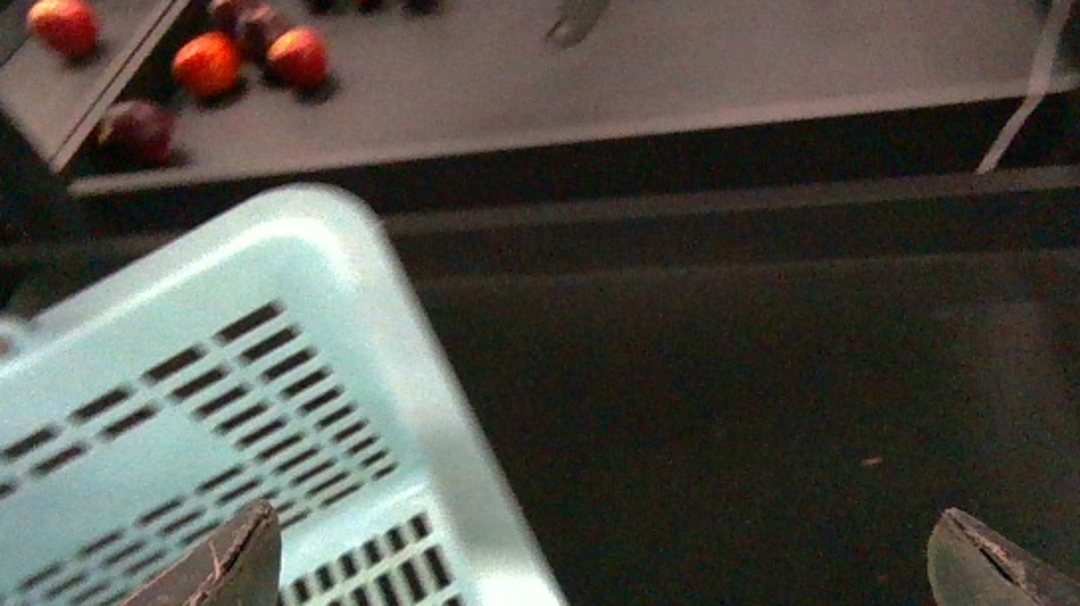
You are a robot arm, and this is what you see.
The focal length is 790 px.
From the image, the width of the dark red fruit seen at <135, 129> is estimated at 9.1 cm.
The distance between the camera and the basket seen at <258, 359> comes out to 29.4 cm.
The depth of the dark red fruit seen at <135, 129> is 101.2 cm.
